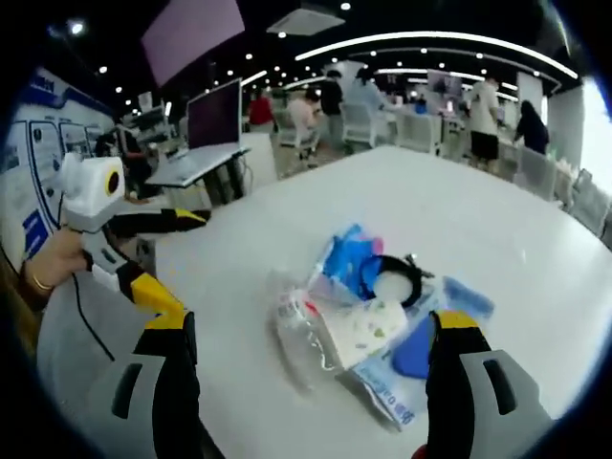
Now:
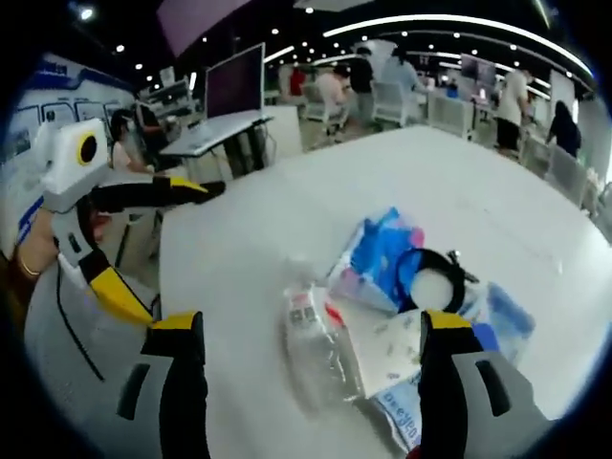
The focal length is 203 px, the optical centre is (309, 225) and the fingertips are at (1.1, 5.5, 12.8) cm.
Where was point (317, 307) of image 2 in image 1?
[297, 303]
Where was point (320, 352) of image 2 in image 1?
[303, 335]
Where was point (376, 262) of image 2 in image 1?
[343, 267]
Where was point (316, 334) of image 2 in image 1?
[298, 322]
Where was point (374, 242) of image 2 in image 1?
[340, 253]
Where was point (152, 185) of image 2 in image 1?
[161, 215]
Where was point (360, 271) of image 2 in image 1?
[330, 275]
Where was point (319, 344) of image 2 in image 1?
[302, 329]
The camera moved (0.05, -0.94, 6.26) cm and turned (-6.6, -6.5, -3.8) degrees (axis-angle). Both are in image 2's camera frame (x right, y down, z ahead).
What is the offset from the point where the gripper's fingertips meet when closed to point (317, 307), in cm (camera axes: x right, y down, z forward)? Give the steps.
Same point in image 1: (297, 303)
Lens distortion: small
Without the rotation = (297, 303) rotated by (6.6, 6.5, 3.8) degrees = (316, 277)
Disparity in y = 277 - 307 = -30 px
Pixels from centre = 277 - 225 = 52 px
Depth = (focal length * move down - pixels from centre * move ahead) / disparity = (203 * (-0.94) - 52 * 6.26) / (-30) = (-190.82 - 325.52) / (-30) = -516.34 / (-30) = 17.2 cm
Right of the camera: about 0.6 cm
Down from the camera: about 7.4 cm
Offset = (right, down, depth) - fingertips = (0.6, 7.4, 17.2) - (1.1, 5.5, 12.8) = (-0.5, 1.9, 4.4) cm
Would the fingertips close on that exact spot? no
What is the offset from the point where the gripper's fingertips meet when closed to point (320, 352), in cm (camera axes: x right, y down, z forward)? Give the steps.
Same point in image 1: (303, 335)
Lens distortion: too large to triangulate
Estimated depth: about 14.3 cm
Right of the camera: about 0.9 cm
Down from the camera: about 10.4 cm
Offset = (right, down, depth) - fingertips = (0.9, 10.4, 14.3) - (1.1, 5.5, 12.8) = (-0.2, 4.9, 1.5) cm
Would the fingertips close on that exact spot? no
